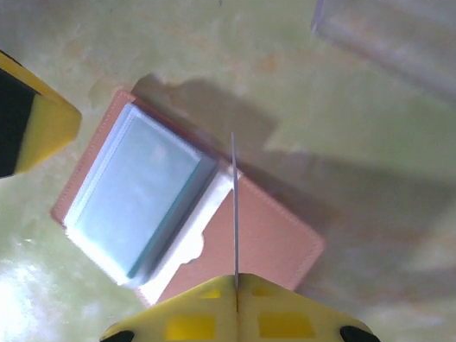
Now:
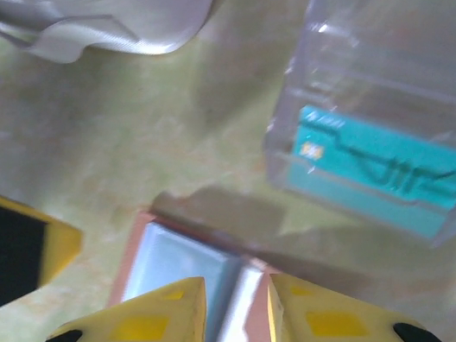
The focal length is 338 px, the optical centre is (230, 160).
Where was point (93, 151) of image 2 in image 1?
[83, 11]
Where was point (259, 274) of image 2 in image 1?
[233, 183]
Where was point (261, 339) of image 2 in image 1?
[217, 248]
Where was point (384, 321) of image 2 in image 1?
on the gripper
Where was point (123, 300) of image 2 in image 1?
[87, 178]
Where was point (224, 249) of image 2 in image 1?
[203, 149]
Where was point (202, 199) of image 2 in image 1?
[191, 90]
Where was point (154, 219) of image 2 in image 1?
[134, 101]
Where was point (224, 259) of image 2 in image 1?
[200, 159]
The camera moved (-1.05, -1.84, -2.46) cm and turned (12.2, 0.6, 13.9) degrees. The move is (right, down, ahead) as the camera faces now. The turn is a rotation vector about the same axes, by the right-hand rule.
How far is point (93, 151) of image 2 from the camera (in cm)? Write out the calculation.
Match in image 1: (83, 11)
Lens distortion: small
With the camera's turn undone = (83, 11) rotated by (-12.2, -0.6, -13.9) degrees = (66, 127)
Parallax in x = 66 - 93 = -27 px
Pixels from centre = 66 - 230 = -164 px
Depth = (focal length * move right - pixels from centre * move ahead) / parallax = (338 * (-1.05) - (-164) * (-2.46)) / (-27) = (-354.9 - 403.44) / (-27) = -758.34 / (-27) = 28.1 cm
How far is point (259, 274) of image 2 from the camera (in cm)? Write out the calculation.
Match in image 1: (233, 183)
Lens distortion: small
With the camera's turn undone = (233, 183) rotated by (-12.2, -0.6, -13.9) degrees = (244, 256)
Parallax in y = 256 - 274 = -18 px
Pixels from centre = 256 - 160 = 96 px
Depth = (focal length * move down - pixels from centre * move ahead) / parallax = (338 * (-1.84) - 96 * (-2.46)) / (-18) = (-621.92 - (-236.16)) / (-18) = -385.76 / (-18) = 21.4 cm
